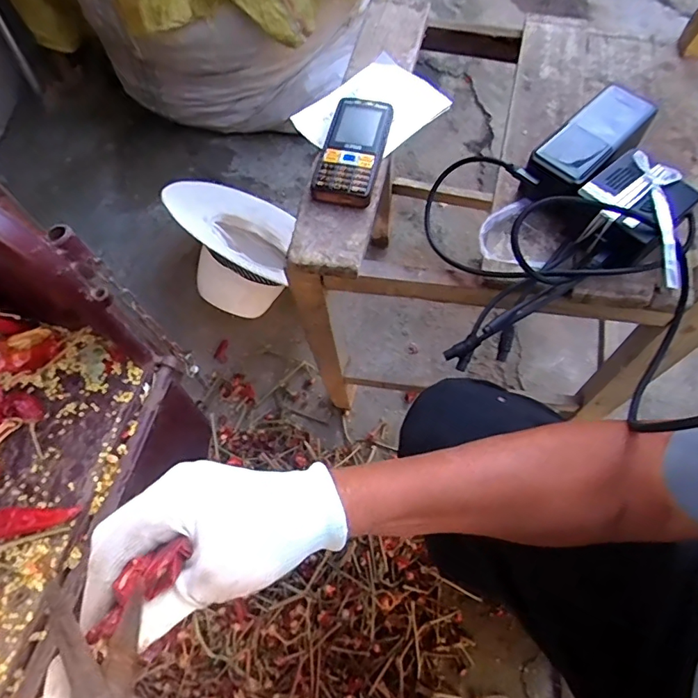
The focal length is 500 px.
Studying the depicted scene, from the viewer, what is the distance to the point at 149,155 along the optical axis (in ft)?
3.67

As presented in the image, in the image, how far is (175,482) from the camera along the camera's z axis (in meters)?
0.28

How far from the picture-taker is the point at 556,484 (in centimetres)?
31.3

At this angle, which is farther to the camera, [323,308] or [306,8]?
[306,8]

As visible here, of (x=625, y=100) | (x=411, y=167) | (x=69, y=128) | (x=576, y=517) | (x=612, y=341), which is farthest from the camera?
(x=69, y=128)

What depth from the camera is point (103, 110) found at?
1097 mm

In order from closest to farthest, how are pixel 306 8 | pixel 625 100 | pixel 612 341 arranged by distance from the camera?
pixel 625 100 < pixel 612 341 < pixel 306 8

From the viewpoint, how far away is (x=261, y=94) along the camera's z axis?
1027 millimetres

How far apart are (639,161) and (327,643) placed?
2.144ft

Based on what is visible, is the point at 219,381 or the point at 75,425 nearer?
the point at 75,425

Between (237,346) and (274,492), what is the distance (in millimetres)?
643

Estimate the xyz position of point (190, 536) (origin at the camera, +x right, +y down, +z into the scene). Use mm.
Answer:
(-79, 94, 251)

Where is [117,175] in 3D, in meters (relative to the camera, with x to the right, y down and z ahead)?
(-0.503, -0.376, 1.089)

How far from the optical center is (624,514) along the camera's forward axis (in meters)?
0.32

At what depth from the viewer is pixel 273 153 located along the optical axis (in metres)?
1.10

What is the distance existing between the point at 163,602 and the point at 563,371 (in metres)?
0.76

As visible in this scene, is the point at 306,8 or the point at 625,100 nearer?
the point at 625,100

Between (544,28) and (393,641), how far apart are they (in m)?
0.76

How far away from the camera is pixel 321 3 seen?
0.84 m

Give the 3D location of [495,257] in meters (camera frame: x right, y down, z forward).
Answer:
(0.130, -0.081, 0.446)

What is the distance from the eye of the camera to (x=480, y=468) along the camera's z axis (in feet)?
1.02

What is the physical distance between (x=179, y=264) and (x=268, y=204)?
22.3 centimetres

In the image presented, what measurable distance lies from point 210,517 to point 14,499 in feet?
0.87
